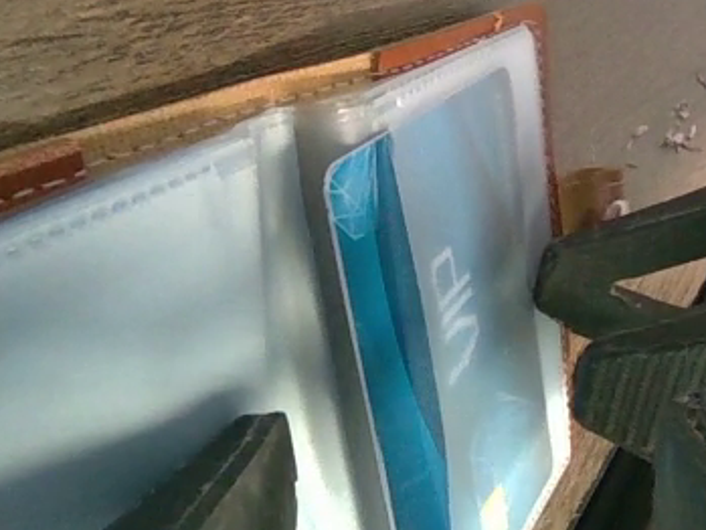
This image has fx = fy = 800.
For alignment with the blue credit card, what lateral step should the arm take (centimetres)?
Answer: My estimate is 0.7 cm left.
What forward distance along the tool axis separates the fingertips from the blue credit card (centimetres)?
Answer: It's 2.7 cm.
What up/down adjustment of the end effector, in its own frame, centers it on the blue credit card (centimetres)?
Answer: That's 2.1 cm up, gripper frame.
